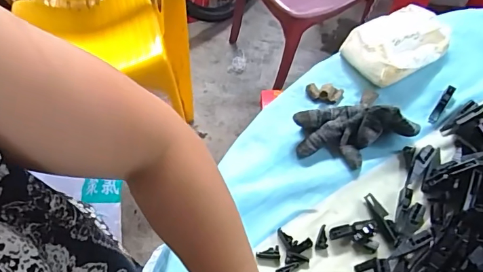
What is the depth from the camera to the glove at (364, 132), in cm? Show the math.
Opposite edges: (297, 145), (419, 132)
Real size parallel to the image plane ≈ 16.5 cm
Apparent size = √((419 − 297)² + (145 − 132)²) = 123 px
Focal length ≈ 430 px
Depth = focal length × real size ÷ apparent size = 430 × 16.5 ÷ 123 = 57.7 cm
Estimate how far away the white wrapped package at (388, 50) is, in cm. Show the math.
Opposite edges: (349, 64), (436, 15)
Real size parallel to the image plane ≈ 14.9 cm
Apparent size = √((436 − 349)² + (64 − 15)²) = 100 px
Depth = focal length × real size ÷ apparent size = 430 × 14.9 ÷ 100 = 64.1 cm
